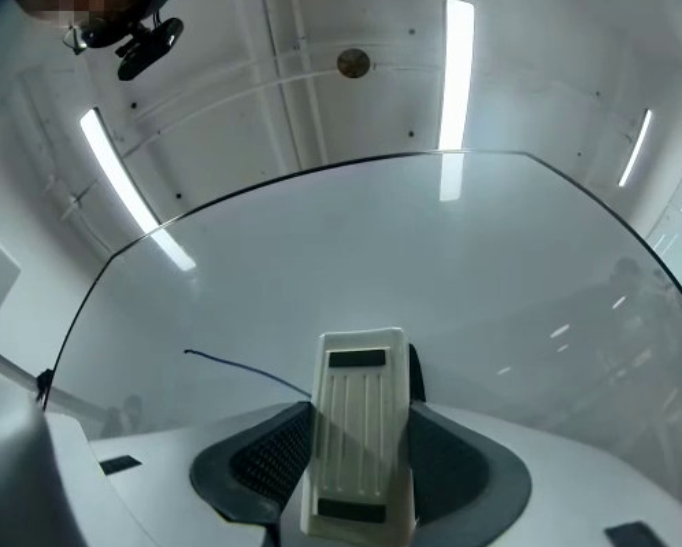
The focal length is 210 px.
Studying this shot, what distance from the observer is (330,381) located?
0.098 m

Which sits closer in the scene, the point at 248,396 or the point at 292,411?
the point at 292,411

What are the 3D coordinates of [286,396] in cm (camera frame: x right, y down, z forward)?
(-4.1, 8.8, 13.4)

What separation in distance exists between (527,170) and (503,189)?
16.2cm

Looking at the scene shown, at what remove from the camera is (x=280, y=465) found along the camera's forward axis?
0.203 feet

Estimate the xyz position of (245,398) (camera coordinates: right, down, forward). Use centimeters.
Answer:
(-7.7, 9.4, 13.9)

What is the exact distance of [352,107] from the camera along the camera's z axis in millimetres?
1892

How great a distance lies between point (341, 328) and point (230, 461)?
126 millimetres

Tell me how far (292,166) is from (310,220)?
83.38 inches

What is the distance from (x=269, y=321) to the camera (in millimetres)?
185

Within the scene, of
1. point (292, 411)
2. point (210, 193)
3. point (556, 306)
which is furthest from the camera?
point (210, 193)

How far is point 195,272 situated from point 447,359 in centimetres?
32.8

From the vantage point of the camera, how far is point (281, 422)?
2.79 inches

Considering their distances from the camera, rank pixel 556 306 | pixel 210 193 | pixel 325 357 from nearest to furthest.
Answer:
pixel 325 357 < pixel 556 306 < pixel 210 193

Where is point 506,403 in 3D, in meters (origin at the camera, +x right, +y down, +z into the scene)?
(0.108, 0.085, 0.095)

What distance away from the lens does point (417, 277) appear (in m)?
0.184

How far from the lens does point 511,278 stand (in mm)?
159

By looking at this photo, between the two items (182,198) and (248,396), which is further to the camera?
(182,198)

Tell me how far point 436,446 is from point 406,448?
2.2cm

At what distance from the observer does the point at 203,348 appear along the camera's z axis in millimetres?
180

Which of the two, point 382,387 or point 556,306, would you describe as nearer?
point 382,387

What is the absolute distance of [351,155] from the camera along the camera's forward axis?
89.08 inches

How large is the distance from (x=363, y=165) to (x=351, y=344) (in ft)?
1.318
